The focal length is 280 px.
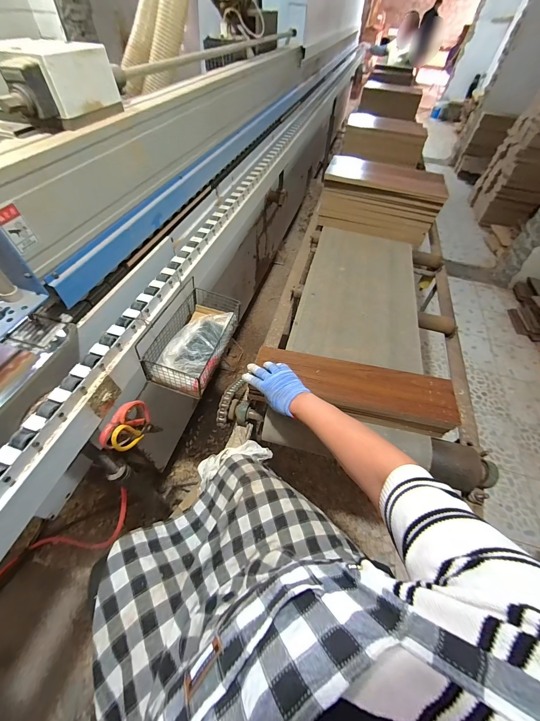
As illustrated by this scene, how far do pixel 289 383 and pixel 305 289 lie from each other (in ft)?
1.676

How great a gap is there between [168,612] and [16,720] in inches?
36.72

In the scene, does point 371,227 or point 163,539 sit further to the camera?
point 371,227

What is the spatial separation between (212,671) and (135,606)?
0.944 ft

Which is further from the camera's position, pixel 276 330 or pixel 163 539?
pixel 276 330

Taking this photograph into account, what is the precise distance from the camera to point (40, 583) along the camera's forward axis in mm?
1008

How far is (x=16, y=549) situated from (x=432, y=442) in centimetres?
153.7

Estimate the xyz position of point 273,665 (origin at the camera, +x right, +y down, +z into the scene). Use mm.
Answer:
(3, 242, 219)

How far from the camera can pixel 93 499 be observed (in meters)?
1.184

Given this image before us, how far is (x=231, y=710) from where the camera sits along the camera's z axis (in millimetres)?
215

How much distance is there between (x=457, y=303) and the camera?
2.337m

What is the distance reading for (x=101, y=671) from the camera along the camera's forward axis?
401mm

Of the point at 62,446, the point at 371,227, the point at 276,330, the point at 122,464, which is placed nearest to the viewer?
the point at 62,446

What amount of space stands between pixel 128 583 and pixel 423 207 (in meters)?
1.479

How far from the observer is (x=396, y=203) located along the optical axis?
1175mm

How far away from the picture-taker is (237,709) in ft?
0.706

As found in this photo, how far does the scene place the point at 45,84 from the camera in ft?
1.410

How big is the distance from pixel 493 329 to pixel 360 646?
8.351ft

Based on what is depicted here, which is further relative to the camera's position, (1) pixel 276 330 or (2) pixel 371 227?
(2) pixel 371 227

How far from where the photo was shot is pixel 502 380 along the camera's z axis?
6.045 feet

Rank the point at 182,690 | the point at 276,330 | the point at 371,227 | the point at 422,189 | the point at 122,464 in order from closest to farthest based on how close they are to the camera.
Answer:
the point at 182,690, the point at 122,464, the point at 276,330, the point at 422,189, the point at 371,227

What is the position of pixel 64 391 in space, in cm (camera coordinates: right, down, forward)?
(-33.5, 5.0, 44.9)

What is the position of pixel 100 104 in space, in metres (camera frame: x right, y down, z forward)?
(-0.315, -0.477, 0.513)
